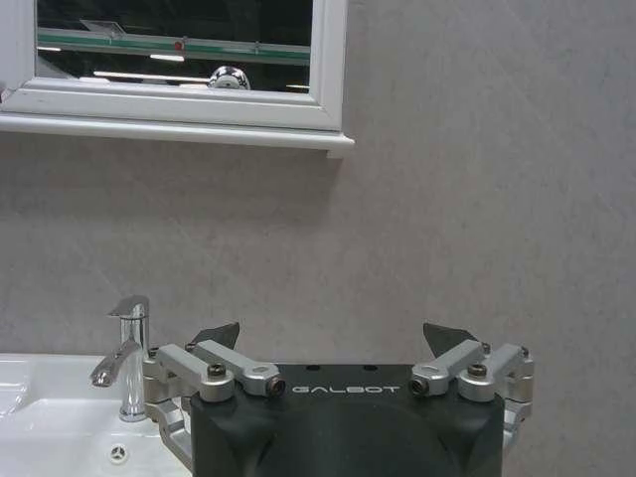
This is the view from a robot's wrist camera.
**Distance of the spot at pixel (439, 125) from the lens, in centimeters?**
Roughly 67.3 centimeters.

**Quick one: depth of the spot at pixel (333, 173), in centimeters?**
Roughly 67.0 centimeters.

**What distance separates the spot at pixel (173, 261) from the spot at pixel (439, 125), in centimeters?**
Roughly 52.0 centimeters.

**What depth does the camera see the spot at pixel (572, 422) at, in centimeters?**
Roughly 72.7 centimeters.

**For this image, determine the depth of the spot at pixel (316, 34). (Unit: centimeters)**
Roughly 54.5 centimeters.

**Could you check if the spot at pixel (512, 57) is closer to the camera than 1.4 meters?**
Yes.

